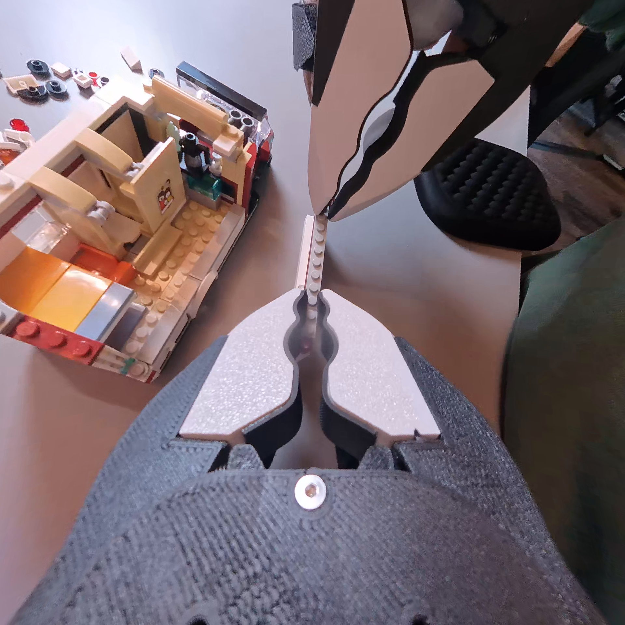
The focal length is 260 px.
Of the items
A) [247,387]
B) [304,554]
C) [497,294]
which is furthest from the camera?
[497,294]

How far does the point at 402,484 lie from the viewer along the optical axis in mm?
51

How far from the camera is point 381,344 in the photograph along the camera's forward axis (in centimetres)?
9.1

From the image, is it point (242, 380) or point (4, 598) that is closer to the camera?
point (242, 380)

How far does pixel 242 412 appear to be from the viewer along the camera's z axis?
0.069 m

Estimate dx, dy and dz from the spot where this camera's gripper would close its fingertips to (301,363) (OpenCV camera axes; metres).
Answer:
(-0.007, 0.042, 0.028)

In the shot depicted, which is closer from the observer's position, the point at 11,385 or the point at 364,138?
the point at 11,385

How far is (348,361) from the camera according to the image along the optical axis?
85 millimetres

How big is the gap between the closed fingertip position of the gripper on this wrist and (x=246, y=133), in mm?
111

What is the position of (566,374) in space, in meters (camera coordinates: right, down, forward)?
(0.176, 0.043, 0.181)

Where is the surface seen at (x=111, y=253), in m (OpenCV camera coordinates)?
(-0.097, -0.029, 0.127)

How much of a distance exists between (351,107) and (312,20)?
0.037m

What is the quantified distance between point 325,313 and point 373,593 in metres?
0.085

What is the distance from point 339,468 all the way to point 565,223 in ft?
8.237

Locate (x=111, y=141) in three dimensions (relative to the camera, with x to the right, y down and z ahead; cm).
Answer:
(-9.2, -7.9, 12.1)

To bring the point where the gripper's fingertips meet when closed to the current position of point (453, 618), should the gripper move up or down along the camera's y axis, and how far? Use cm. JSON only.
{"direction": "down", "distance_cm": 5.2}

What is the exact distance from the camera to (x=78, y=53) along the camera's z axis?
191 mm

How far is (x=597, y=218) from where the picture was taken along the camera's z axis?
6.416 ft

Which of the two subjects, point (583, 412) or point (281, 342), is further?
point (583, 412)

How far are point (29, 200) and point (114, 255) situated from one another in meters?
0.036

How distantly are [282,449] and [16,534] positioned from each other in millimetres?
117

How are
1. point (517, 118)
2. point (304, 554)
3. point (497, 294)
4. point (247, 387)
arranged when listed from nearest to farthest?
point (304, 554)
point (247, 387)
point (497, 294)
point (517, 118)

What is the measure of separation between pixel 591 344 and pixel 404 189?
190 millimetres

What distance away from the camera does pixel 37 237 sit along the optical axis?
111mm

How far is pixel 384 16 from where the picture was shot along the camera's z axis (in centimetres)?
9.4

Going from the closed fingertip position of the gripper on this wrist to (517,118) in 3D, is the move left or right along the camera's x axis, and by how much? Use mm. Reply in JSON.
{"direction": "right", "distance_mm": 294}

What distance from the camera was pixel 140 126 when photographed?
13.5cm
